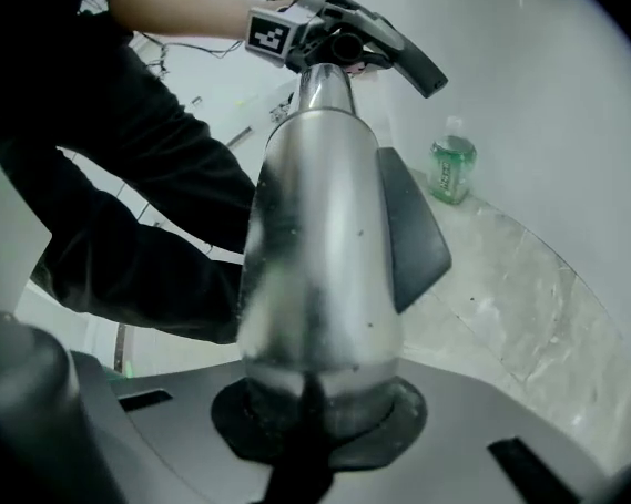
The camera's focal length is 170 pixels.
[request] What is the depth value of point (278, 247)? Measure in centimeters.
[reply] It's roughly 7.8 centimeters from the lens.
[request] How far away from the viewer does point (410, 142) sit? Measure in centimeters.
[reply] I'd say 39.5 centimeters.
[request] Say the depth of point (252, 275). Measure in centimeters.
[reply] I'd estimate 7.9 centimeters.
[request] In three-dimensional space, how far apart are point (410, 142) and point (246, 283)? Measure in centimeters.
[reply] Roughly 55.0 centimeters in a straight line.
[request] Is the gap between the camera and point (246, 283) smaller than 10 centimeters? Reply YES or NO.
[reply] YES
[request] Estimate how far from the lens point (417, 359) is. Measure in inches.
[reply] It's roughly 9.3 inches from the lens.
